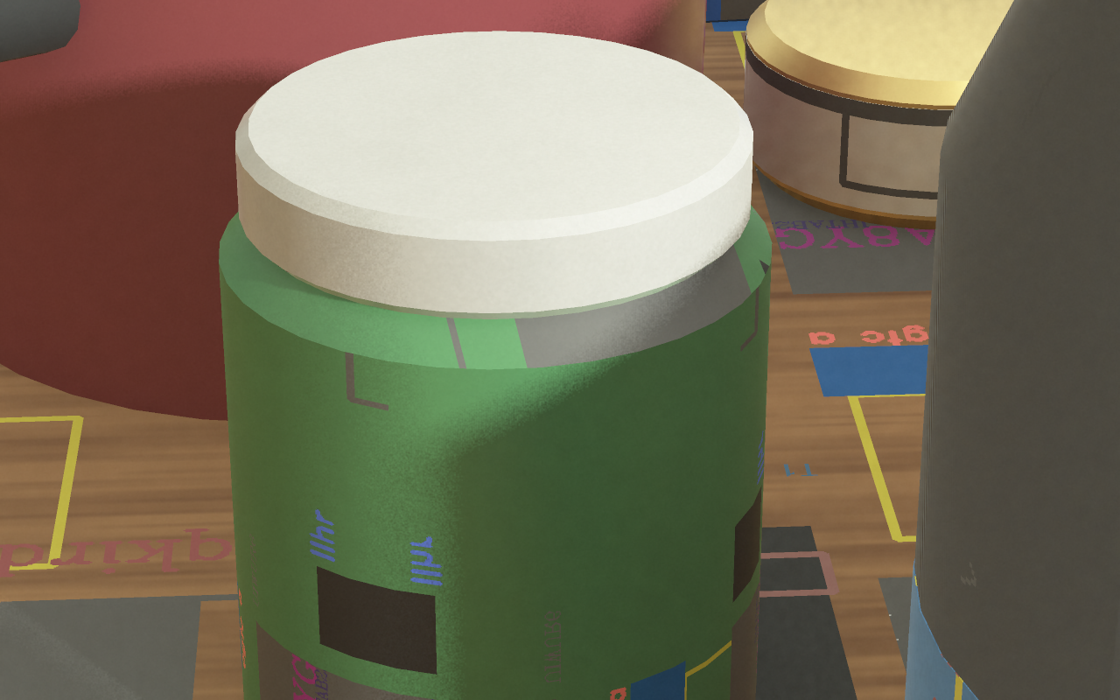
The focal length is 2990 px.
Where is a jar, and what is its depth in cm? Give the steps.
Location: (496, 376)
Opposite edges: (225, 365), (766, 365)
Size in the image = 766 - 225 = 541 px
Actual size ≈ 8.0 cm
Distance from the camera = focal length * actual size / size in the image = 2990 * 8.0 / 541 = 44.2 cm
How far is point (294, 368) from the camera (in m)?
0.425
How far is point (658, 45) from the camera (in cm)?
58.3
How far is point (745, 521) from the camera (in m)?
0.452
